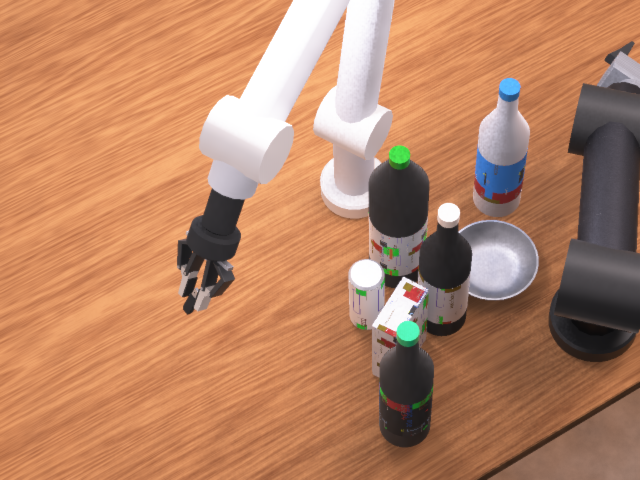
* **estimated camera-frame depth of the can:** 2.4 m
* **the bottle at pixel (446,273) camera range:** 2.3 m
